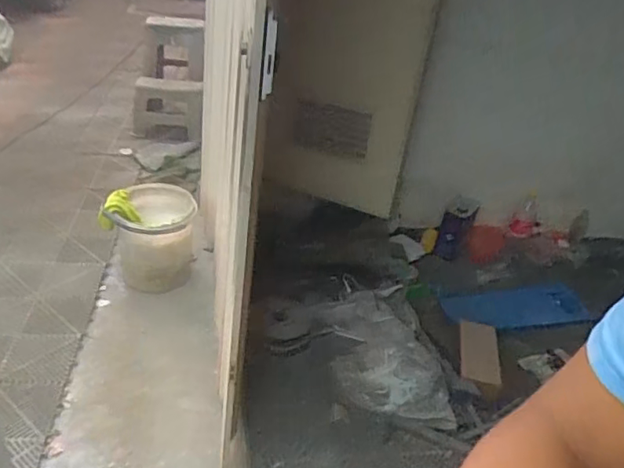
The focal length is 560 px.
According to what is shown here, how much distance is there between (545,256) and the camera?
253.0cm

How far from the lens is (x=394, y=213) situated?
8.199ft

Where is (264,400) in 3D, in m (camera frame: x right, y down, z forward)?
(-0.141, 0.497, 1.657)

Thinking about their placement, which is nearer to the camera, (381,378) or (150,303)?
(381,378)

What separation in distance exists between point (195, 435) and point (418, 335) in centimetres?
80.2

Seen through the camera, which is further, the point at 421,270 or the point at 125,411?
the point at 421,270

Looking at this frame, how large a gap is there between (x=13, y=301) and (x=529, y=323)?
1.900 metres

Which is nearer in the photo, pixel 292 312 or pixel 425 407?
pixel 425 407

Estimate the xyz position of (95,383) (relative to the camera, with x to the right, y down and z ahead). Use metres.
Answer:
(-0.655, 0.452, 1.660)

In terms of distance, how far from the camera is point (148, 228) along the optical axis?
1849 millimetres

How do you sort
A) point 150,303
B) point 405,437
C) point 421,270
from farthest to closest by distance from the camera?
point 421,270, point 150,303, point 405,437

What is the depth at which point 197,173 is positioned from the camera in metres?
2.651

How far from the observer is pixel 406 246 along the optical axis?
2396mm

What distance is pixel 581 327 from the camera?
2203mm

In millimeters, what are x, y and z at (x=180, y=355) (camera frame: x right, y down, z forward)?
(-445, 410, 1865)

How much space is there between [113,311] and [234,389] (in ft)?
2.852

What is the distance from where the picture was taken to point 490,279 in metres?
2.387

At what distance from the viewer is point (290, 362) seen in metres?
1.796

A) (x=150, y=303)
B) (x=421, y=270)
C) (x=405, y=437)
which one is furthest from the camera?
(x=421, y=270)

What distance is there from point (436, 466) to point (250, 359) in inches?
24.66

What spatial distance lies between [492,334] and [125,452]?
4.358 ft

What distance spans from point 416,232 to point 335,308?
727 mm

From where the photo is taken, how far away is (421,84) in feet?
6.209
